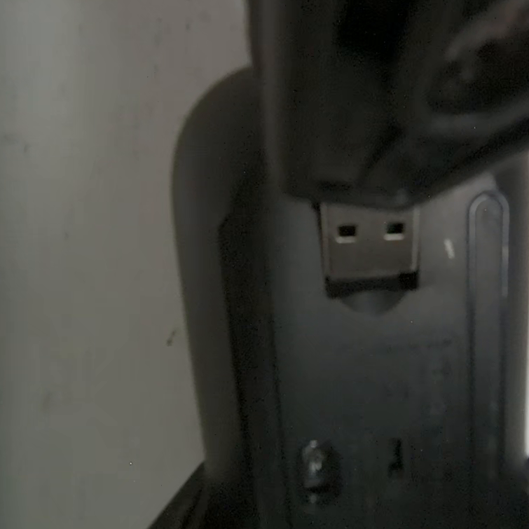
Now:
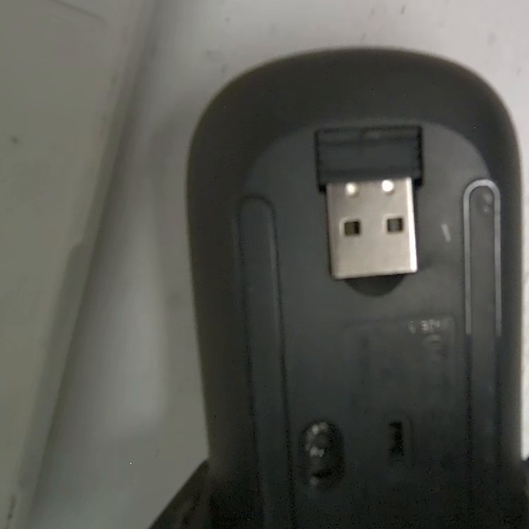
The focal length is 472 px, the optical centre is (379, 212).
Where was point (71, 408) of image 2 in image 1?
out of view
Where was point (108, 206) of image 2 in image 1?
out of view
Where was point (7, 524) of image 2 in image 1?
out of view
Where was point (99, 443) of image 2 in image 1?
out of view
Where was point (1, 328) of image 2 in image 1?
out of view
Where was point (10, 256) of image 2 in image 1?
out of view
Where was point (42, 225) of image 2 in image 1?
out of view
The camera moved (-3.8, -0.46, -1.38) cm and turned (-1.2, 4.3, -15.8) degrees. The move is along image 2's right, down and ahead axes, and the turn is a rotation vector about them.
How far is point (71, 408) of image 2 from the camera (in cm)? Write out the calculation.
Match in image 1: out of view, so can't triangulate
Depth by eye ≈ 10.9 cm
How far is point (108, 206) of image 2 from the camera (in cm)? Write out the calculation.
Match in image 1: out of view, so can't triangulate
Depth by eye ≈ 10.3 cm
